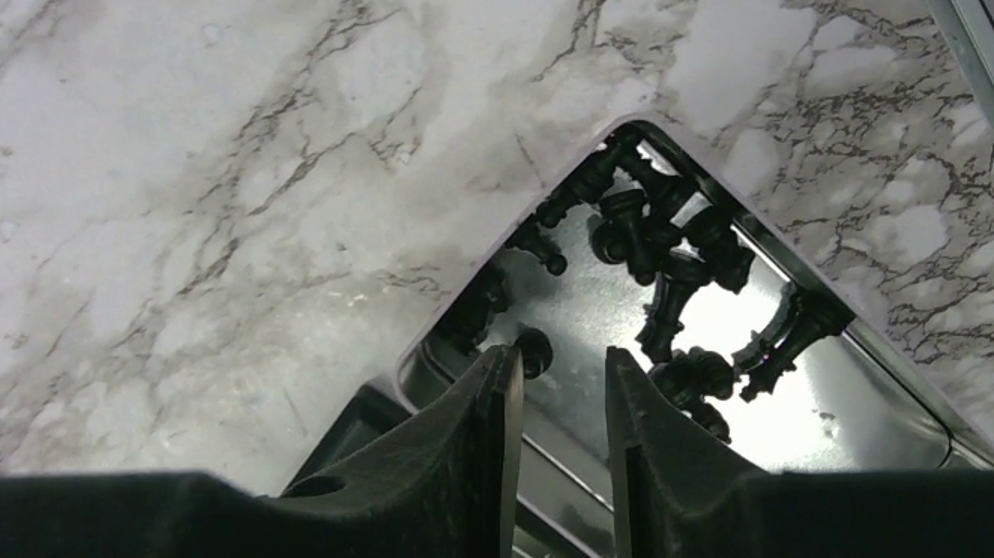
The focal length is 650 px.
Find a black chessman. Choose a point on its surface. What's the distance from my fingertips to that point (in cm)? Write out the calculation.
Where the fingertips would meet: at (561, 361), depth ≈ 14.9 cm
Black chessman: at (685, 273), depth ≈ 22.7 cm
Forward = object depth - fingertip depth = 22.7 - 14.9 = 7.8 cm
Right of the fingertips ≈ 4.0 cm
Down from the fingertips ≈ -2.0 cm
Distance = √(forward² + right² + down²) = √(7.8² + 4.0² + (-2.0)²) = 9.0 cm
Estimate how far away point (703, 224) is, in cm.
23.0
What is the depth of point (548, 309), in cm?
24.5
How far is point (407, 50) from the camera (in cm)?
22.8
